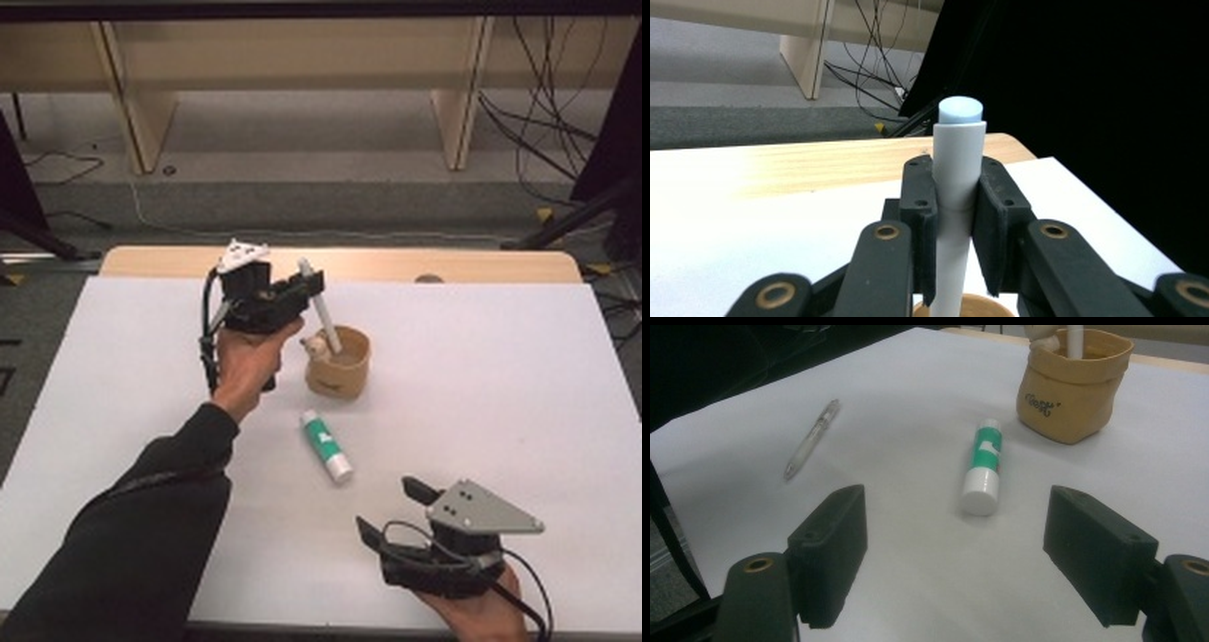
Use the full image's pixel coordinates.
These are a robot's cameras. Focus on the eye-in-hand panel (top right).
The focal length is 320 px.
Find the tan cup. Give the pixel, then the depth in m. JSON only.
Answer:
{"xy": [980, 316], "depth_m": 0.179}

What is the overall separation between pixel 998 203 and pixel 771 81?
188.0 centimetres

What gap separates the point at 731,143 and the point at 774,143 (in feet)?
0.52

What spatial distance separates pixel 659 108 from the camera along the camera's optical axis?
1.25m

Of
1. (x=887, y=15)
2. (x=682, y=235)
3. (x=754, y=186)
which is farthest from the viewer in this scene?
(x=887, y=15)

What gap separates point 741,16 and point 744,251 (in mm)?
1367

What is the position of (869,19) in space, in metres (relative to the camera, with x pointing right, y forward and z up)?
(-0.296, 1.562, 0.687)

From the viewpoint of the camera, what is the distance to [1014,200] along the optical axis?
0.268 feet

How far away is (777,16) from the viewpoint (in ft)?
4.42

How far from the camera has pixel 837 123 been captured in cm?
158.4

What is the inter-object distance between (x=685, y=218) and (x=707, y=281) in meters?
0.06

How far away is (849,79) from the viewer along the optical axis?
198.4 cm

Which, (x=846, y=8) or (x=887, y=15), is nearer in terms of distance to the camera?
(x=846, y=8)

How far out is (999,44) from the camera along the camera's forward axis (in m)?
1.27

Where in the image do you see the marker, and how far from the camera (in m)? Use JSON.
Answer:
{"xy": [955, 196], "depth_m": 0.093}

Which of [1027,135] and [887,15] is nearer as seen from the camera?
[1027,135]

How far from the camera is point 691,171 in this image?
0.29 m

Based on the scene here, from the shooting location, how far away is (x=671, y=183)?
274mm

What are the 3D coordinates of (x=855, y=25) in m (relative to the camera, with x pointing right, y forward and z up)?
(-0.365, 1.547, 0.652)
